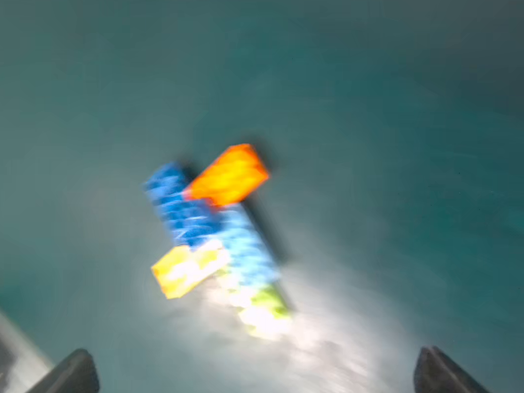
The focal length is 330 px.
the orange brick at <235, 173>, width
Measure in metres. 0.055 metres
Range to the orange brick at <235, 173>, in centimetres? 27.8 centimetres
